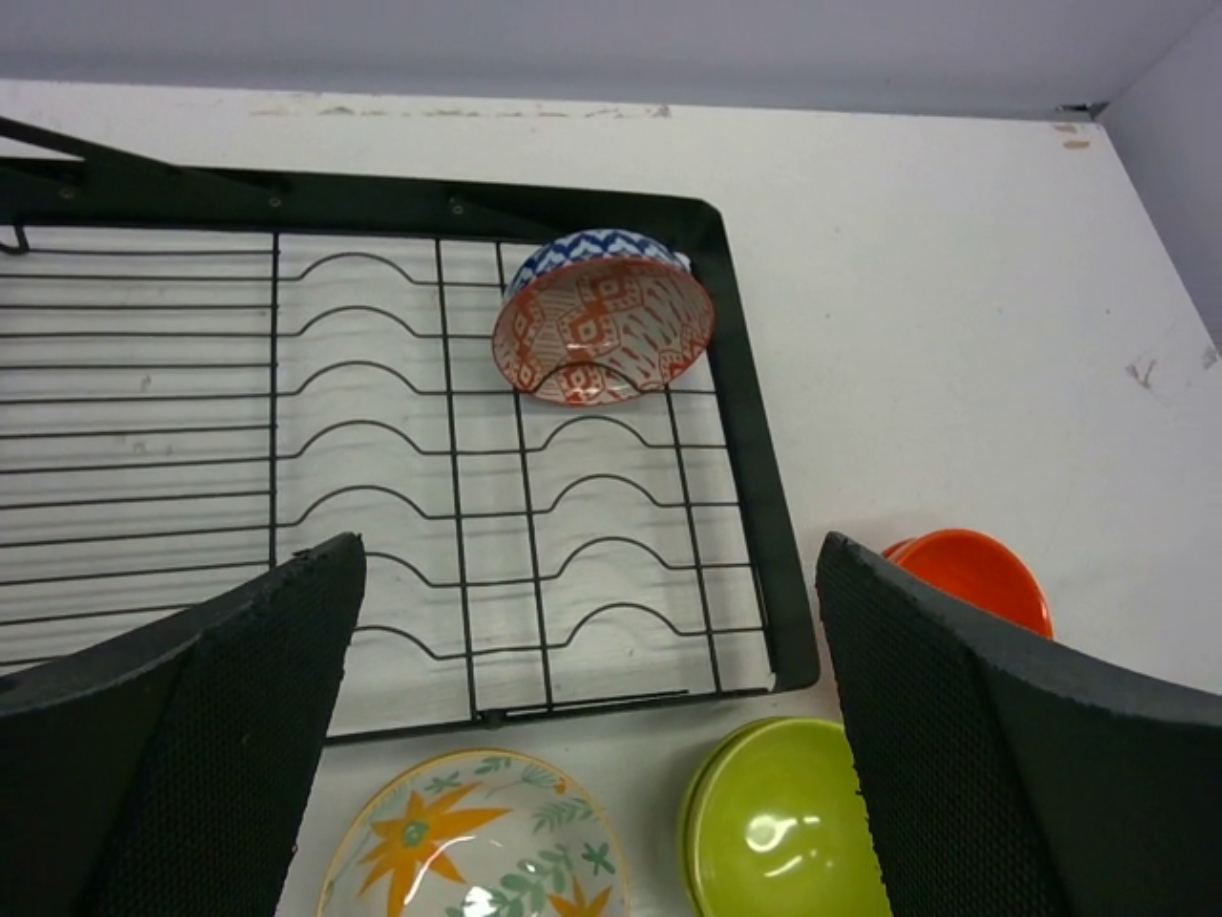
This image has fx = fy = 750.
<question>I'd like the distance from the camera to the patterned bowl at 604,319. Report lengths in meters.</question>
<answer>0.422 meters.</answer>
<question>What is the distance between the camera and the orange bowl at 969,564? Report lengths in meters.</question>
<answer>0.412 meters.</answer>
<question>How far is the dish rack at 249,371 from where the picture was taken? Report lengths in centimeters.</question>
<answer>39.1 centimeters.</answer>
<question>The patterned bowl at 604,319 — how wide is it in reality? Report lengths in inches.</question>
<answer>4.4 inches.</answer>
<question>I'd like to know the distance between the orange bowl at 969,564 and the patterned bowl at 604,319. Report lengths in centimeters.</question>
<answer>24.5 centimeters.</answer>
